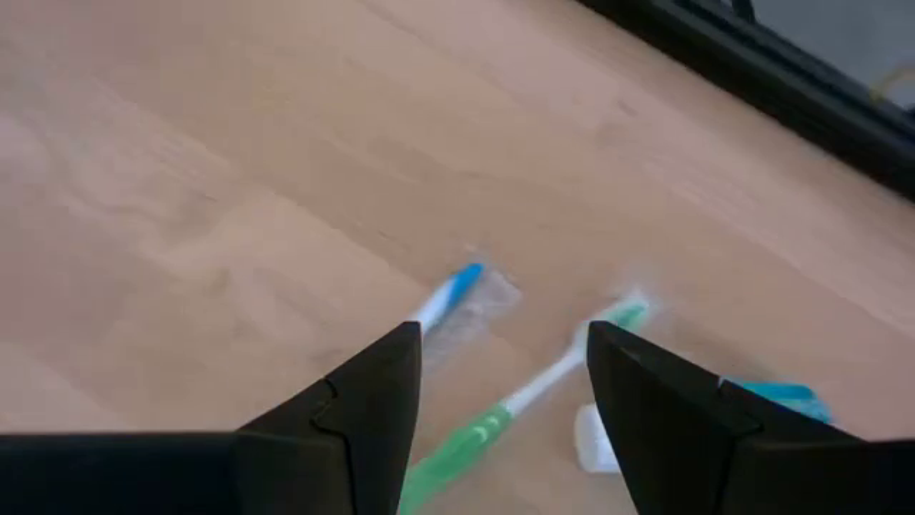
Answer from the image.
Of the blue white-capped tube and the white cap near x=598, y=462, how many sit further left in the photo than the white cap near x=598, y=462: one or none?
one
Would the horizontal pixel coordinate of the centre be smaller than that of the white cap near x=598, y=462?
yes
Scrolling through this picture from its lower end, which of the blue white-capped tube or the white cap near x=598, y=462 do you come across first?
the white cap
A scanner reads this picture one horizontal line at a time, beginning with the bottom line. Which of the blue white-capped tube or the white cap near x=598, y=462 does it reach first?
the white cap
